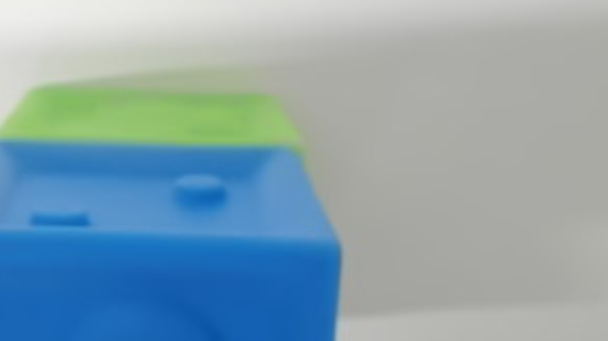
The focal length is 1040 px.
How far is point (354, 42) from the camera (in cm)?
22.0
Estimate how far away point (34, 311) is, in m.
0.132
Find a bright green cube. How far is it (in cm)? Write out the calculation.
Location: (54, 114)
Opposite edges: (16, 111), (293, 123)
Apparent size = √((293 − 16)² + (123 − 111)²) = 277 px
Actual size ≈ 5.4 cm
Depth = focal length × actual size ÷ apparent size = 1040 × 5.4 ÷ 277 = 20.3 cm
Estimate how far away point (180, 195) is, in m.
0.153
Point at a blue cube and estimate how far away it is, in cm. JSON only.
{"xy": [127, 302], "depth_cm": 13.2}
